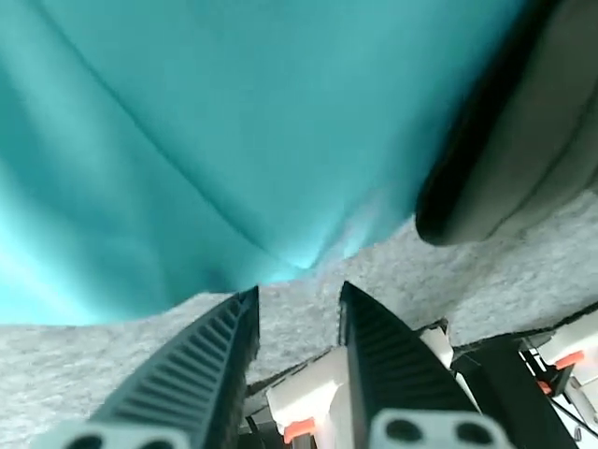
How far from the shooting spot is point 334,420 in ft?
0.701

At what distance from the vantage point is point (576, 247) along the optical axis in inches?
7.81

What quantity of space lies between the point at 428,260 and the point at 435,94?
0.245 ft

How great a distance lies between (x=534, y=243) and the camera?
0.180 meters

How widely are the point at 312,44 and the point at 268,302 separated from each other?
0.304ft

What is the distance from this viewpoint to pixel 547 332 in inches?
12.36

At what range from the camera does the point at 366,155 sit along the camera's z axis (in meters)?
0.104

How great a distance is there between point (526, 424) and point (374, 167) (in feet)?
0.800

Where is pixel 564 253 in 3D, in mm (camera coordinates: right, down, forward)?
(126, 13, 199)

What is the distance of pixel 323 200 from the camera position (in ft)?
0.368

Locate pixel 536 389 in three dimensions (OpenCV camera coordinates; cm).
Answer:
(15.8, 10.8, 27.9)

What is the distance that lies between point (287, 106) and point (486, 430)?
0.070m

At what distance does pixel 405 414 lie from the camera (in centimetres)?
7.7

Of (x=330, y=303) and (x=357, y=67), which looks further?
(x=330, y=303)

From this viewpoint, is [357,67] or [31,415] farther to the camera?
[31,415]

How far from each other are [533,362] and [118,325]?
0.345 metres

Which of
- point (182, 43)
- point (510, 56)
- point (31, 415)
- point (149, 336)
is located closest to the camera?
point (182, 43)

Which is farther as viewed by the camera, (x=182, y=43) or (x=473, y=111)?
(x=473, y=111)

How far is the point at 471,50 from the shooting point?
0.089 meters

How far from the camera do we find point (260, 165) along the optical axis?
96 mm

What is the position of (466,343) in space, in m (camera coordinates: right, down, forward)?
(0.110, 0.076, 0.274)

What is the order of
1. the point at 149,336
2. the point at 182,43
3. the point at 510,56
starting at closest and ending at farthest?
the point at 182,43 < the point at 510,56 < the point at 149,336

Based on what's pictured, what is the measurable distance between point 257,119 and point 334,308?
92mm
